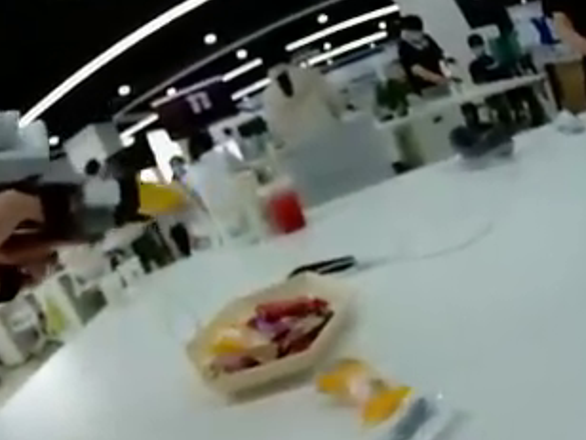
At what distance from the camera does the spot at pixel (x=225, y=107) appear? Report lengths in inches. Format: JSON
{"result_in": 122.0}

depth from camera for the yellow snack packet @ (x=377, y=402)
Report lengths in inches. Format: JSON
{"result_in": 10.9}

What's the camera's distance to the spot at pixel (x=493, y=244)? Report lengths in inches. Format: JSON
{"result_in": 18.6}

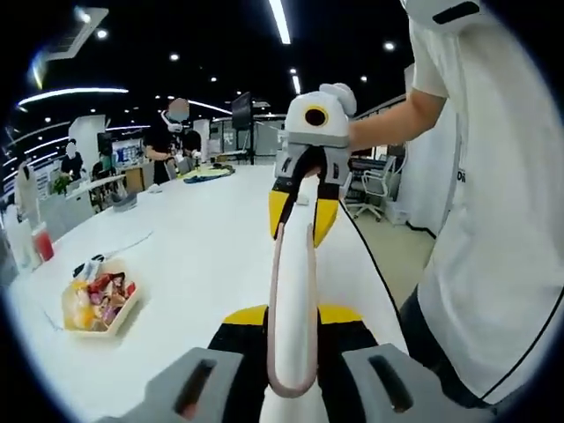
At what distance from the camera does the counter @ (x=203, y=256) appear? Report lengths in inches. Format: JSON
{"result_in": 14.7}

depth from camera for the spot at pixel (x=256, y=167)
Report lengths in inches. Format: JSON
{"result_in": 62.6}

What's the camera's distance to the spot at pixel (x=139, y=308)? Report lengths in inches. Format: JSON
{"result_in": 8.3}

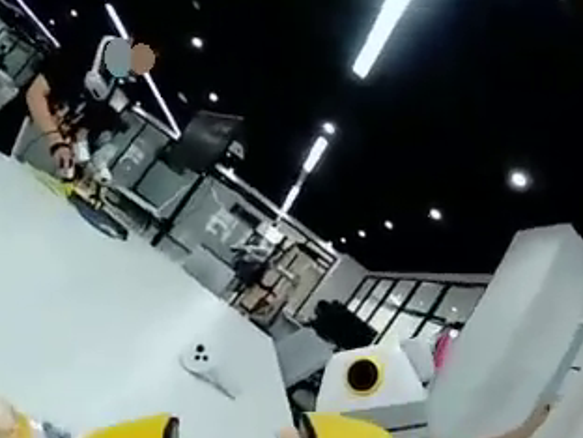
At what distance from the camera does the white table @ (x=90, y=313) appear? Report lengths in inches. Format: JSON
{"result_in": 22.0}

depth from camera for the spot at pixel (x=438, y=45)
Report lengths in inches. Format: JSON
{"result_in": 98.6}

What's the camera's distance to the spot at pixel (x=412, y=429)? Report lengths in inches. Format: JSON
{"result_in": 8.9}

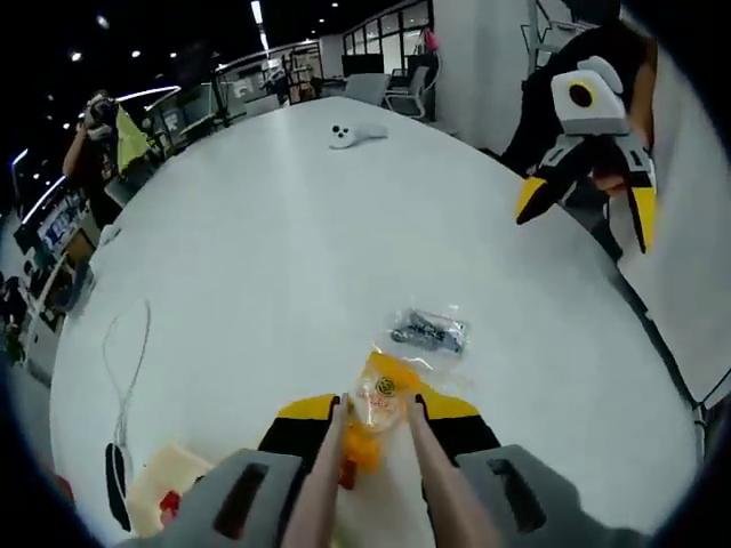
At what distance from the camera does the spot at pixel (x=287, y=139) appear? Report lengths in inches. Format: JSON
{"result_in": 21.6}

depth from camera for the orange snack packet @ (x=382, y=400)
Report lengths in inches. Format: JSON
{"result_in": 5.3}

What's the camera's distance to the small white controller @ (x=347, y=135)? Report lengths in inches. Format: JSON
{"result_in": 16.7}

